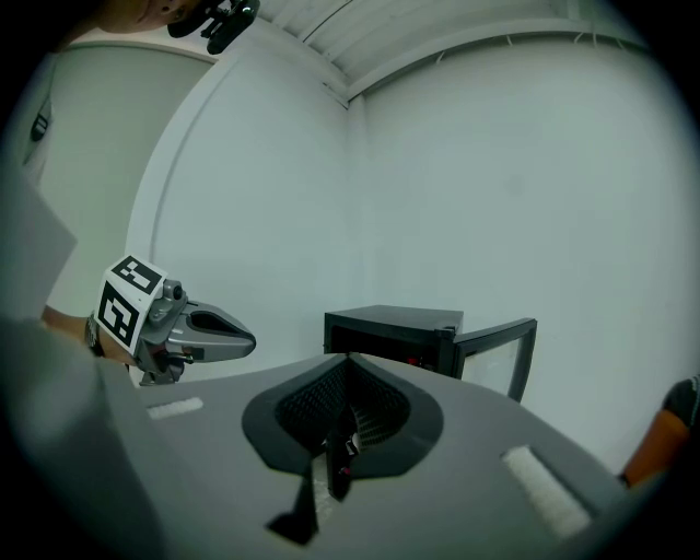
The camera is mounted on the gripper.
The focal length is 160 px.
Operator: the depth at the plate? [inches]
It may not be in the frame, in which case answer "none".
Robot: none
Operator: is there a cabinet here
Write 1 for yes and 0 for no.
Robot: 1
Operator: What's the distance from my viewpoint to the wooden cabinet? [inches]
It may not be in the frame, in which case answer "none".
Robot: none
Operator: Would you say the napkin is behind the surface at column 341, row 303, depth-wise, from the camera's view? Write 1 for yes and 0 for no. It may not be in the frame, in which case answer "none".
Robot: none
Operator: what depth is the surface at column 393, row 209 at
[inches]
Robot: About 32.9 inches.
